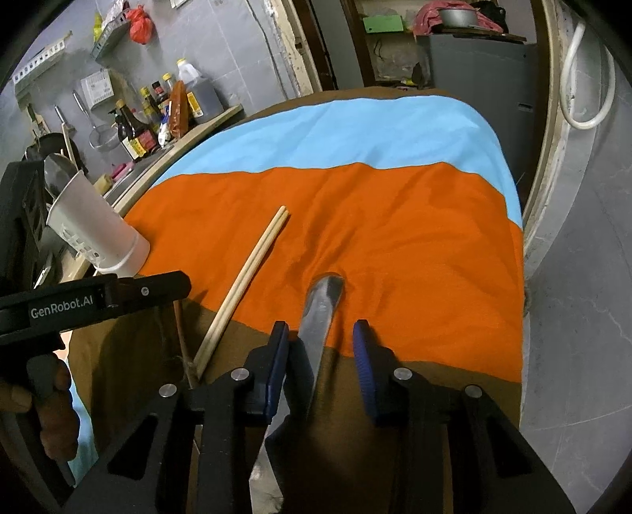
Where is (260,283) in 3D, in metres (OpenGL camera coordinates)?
(-0.037, -0.011, -0.154)

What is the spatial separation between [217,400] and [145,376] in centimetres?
12.0

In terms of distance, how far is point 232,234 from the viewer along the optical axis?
0.193 metres

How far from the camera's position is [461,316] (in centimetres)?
10.9

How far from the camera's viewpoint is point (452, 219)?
0.468ft

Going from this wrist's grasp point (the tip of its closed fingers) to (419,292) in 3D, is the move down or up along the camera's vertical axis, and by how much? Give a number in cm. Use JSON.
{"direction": "up", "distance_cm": 2.2}

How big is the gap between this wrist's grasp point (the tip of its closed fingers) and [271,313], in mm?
31

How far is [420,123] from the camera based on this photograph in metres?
0.207

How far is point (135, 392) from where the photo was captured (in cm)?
12.2

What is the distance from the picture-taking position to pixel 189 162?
0.320 metres

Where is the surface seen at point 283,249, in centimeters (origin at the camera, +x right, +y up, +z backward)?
(-2.4, 1.2, -16.7)

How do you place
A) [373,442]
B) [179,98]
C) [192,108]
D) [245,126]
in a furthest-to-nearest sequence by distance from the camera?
[192,108] → [179,98] → [245,126] → [373,442]

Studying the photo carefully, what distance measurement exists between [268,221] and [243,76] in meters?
0.664

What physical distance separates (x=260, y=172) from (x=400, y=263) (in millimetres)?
180

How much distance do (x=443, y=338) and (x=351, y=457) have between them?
0.235 feet

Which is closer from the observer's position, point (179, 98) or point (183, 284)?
point (183, 284)

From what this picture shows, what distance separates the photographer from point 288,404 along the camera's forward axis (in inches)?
4.05

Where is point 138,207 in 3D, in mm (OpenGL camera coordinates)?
(-292, 96, -309)

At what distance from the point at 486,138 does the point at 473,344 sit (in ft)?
0.713

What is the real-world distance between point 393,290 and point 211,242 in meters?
0.153

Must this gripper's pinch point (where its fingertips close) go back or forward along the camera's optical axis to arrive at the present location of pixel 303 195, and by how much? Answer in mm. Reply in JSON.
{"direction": "forward", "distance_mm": 67}

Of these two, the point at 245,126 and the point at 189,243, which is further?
the point at 245,126

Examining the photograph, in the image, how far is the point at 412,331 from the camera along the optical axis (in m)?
0.113

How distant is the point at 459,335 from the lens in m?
0.104

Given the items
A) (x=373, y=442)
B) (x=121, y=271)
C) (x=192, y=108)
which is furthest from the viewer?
(x=192, y=108)

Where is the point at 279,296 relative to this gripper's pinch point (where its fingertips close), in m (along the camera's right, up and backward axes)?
(-0.024, 0.018, -0.016)

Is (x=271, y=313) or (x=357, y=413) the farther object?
(x=271, y=313)
